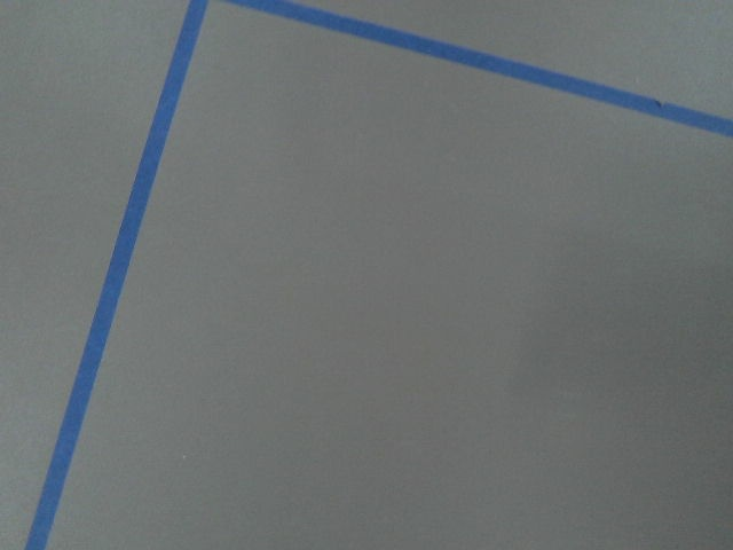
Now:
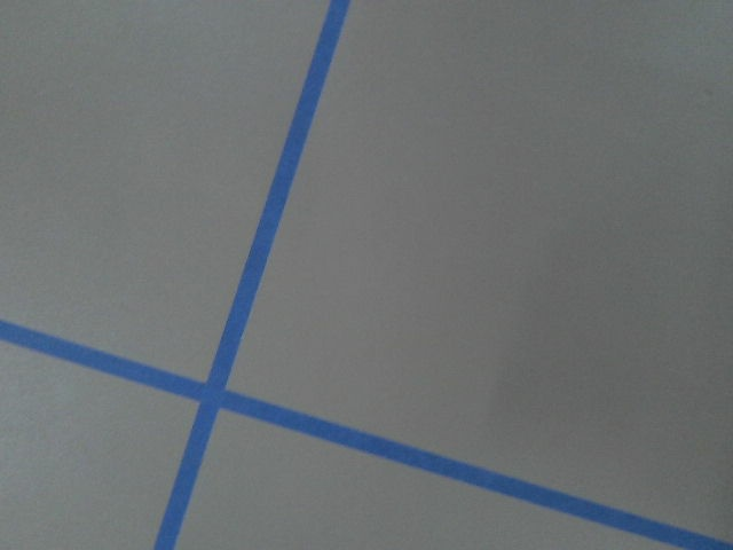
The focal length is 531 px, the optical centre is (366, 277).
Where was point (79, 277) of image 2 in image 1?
out of view
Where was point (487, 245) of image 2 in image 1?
out of view
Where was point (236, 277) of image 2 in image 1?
out of view
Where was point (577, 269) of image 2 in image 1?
out of view
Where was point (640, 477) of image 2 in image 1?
out of view
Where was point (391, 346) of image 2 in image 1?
out of view
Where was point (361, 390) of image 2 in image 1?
out of view
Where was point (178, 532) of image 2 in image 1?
out of view
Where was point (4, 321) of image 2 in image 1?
out of view
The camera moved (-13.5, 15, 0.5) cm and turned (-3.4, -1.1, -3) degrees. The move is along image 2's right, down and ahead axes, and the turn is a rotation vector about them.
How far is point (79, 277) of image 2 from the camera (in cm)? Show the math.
In image 1: out of view, so can't triangulate
Depth by eye ≈ 28.3 cm
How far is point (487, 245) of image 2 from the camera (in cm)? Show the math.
In image 1: out of view, so can't triangulate
Depth by eye ≈ 28.7 cm
